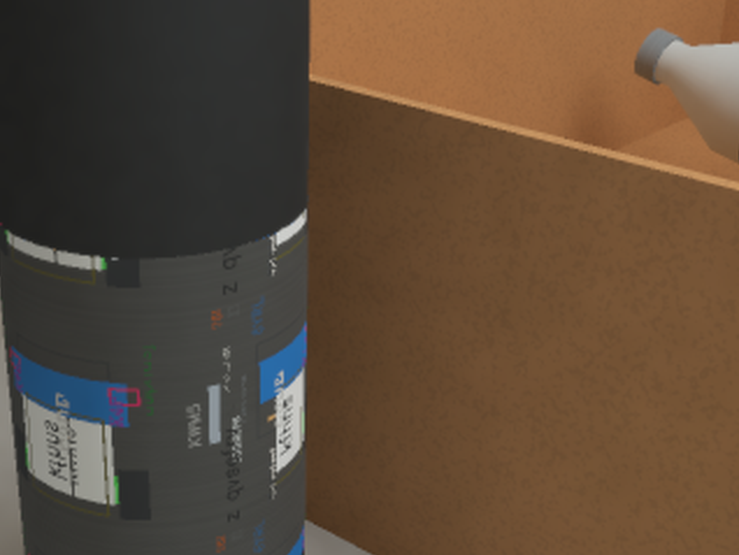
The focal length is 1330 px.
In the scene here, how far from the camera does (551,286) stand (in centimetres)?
39.4

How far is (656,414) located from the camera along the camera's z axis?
0.384m

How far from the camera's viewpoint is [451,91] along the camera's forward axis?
733 mm

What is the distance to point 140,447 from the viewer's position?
355mm

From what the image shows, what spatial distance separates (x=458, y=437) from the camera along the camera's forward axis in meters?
0.436

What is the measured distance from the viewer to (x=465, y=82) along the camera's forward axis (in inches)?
29.15

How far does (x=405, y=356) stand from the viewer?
441 millimetres

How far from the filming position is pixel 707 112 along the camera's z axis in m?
0.748
